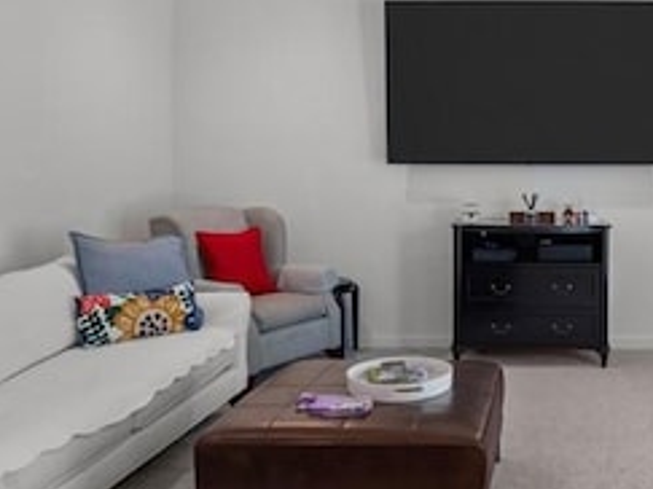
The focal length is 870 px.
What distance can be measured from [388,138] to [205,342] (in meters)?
2.08

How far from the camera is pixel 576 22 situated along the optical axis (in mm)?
5273

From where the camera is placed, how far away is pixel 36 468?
10.0 ft

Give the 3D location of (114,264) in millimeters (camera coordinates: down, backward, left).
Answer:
(73, -4489, 953)

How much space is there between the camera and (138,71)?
5.66 m

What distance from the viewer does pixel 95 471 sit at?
11.3 ft

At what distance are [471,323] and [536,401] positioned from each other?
93cm

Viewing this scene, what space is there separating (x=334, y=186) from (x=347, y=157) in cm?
22

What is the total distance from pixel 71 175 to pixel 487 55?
8.22 ft

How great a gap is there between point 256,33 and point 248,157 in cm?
83

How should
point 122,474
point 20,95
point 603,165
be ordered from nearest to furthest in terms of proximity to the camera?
point 122,474, point 20,95, point 603,165

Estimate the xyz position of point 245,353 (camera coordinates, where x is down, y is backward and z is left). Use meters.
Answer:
(0.55, -4.86, 0.38)

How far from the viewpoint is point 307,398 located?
3311mm

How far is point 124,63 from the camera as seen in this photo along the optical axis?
5.48 metres

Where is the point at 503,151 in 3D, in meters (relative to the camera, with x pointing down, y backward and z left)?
(-0.60, -5.52, -1.15)

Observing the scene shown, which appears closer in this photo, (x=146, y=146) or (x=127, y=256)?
(x=127, y=256)

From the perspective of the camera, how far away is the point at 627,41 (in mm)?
5216

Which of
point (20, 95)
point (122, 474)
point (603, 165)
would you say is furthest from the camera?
point (603, 165)

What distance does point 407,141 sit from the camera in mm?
5672

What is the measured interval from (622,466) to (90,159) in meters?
3.26

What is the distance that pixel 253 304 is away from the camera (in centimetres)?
506

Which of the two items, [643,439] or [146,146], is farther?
[146,146]
